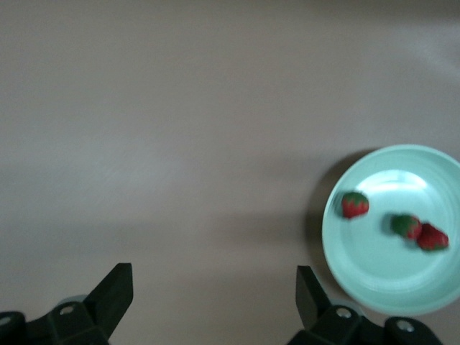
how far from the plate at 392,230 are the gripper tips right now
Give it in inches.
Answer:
Around 10.9 inches, I'd say.
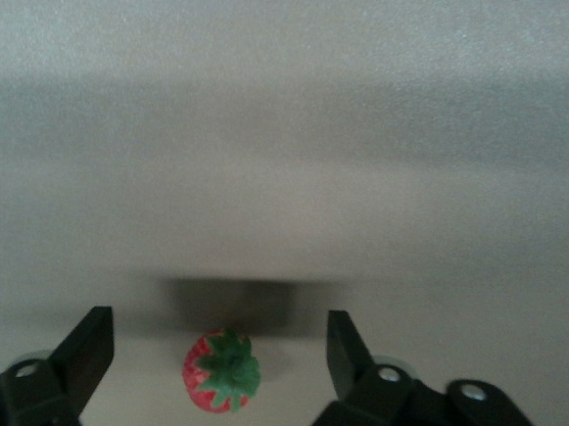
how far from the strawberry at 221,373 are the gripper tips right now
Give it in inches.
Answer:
Around 0.6 inches, I'd say.
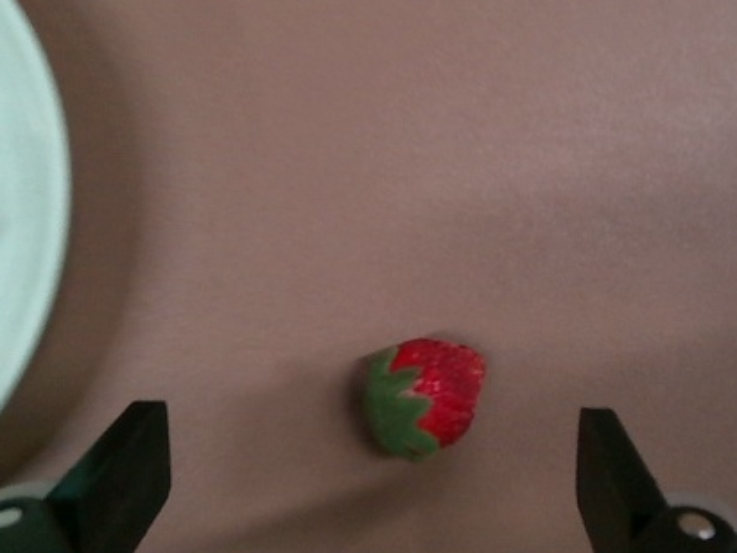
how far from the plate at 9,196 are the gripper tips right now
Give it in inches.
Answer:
Around 4.8 inches, I'd say.
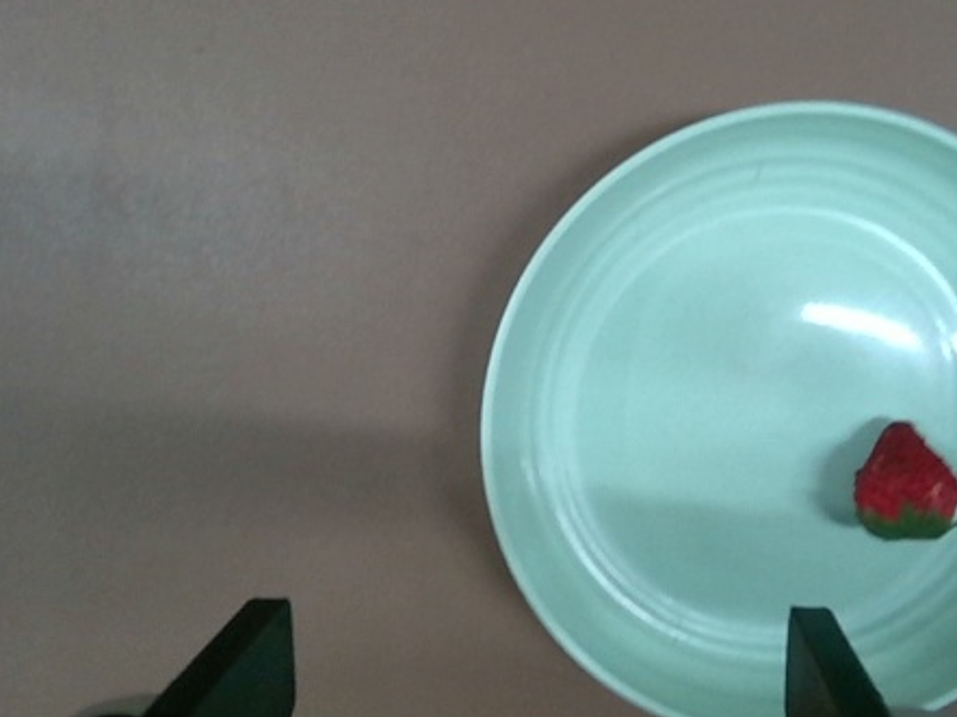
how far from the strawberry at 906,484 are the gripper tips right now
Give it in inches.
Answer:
Around 5.4 inches, I'd say.
